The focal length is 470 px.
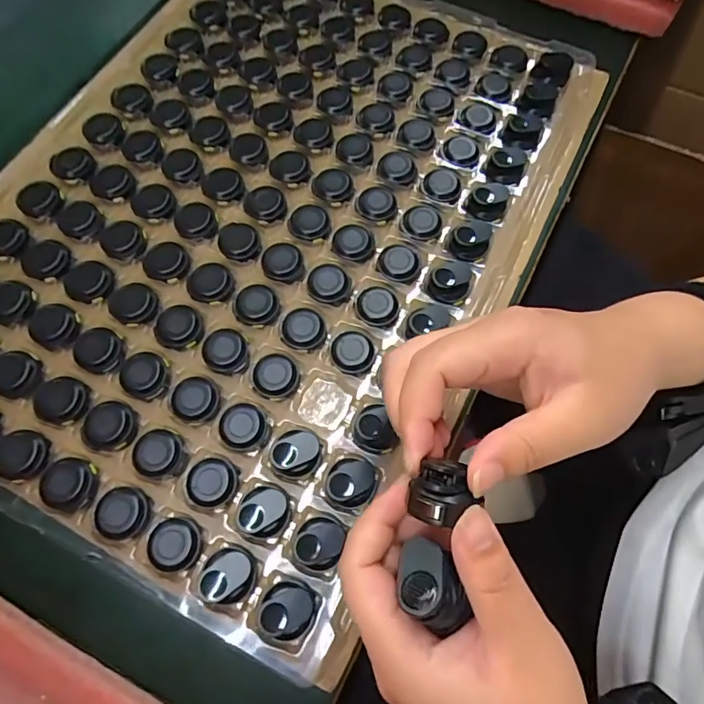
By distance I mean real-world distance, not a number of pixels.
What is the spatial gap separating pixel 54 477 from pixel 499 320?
26.4cm

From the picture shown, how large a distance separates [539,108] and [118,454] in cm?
39.8

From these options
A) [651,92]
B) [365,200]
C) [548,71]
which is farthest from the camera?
[651,92]

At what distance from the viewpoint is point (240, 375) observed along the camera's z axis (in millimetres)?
305

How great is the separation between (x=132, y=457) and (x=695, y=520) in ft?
1.100

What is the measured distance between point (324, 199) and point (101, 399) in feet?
0.673

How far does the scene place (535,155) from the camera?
0.368 m

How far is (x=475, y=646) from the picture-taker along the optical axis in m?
0.173

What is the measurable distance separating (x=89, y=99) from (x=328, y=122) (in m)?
0.191

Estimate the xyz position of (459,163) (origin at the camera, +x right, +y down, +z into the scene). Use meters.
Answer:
(0.083, -0.145, 0.366)

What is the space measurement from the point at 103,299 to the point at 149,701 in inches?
9.29

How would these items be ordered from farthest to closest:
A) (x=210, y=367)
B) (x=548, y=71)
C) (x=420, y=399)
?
1. (x=548, y=71)
2. (x=210, y=367)
3. (x=420, y=399)

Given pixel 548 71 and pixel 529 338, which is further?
pixel 548 71

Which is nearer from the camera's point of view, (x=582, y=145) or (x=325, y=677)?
(x=325, y=677)

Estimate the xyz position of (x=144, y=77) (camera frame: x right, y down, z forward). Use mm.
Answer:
(-169, -225, 388)

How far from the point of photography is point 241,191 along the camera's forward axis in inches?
14.00

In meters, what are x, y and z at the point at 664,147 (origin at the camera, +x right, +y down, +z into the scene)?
(0.332, -0.218, 0.505)

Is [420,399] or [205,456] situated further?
[205,456]

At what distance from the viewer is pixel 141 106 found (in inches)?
14.86

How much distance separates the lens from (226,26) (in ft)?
1.366

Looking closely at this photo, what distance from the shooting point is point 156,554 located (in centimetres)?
26.0

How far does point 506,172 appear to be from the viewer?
35.7 cm

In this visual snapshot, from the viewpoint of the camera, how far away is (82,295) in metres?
0.320
